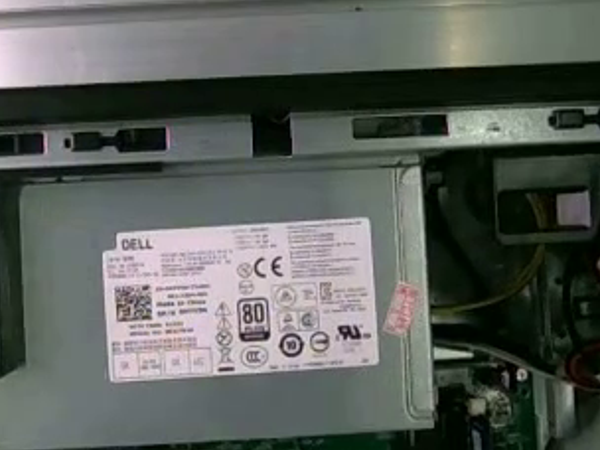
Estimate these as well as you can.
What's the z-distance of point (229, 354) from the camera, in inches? About 8.8 in.
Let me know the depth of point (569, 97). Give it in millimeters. 228 mm, roughly.
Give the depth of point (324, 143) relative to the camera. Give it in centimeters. It's about 21.9 cm away.
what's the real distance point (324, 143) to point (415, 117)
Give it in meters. Approximately 0.026 m.
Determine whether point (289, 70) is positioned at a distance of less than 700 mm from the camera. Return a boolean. True
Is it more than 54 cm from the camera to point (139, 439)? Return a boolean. False
